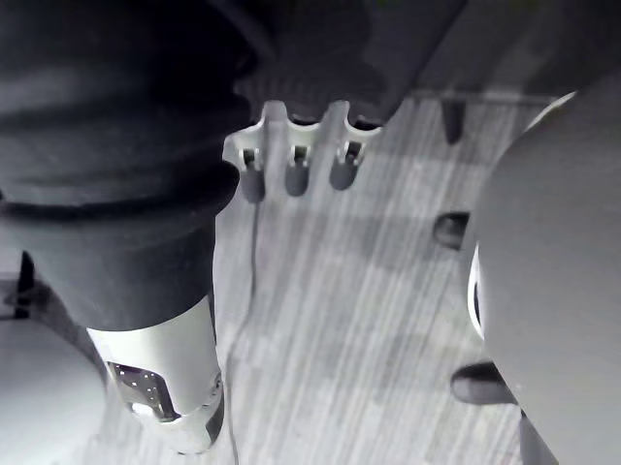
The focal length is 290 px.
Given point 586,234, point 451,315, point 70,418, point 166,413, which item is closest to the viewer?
point 166,413

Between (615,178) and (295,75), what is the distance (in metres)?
0.113

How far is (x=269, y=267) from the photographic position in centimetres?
75.5

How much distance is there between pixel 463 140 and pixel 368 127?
52.8 centimetres

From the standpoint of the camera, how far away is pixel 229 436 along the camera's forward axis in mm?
811

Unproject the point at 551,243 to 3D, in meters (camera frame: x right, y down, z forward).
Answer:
(0.099, 0.001, 0.116)

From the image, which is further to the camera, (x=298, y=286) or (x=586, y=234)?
(x=298, y=286)

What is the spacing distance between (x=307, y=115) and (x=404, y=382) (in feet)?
2.095

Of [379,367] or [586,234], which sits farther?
[379,367]

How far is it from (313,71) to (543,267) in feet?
0.384

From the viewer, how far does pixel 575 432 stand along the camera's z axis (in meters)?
0.103

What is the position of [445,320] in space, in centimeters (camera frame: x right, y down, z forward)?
(27.9, 15.2, 56.8)

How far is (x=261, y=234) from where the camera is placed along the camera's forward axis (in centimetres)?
76.5

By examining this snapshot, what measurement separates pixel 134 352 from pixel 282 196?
682 millimetres

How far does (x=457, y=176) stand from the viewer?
1.813ft

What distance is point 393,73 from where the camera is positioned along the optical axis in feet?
0.293

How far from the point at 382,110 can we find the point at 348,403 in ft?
2.270

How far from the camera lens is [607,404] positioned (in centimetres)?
9.2

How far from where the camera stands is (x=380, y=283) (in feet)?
2.054

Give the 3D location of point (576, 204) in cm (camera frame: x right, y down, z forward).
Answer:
(10.3, -1.4, 10.9)

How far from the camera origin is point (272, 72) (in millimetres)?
78

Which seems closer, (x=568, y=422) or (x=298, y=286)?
(x=568, y=422)

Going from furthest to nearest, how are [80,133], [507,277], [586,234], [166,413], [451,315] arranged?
[451,315] > [507,277] > [586,234] > [166,413] > [80,133]
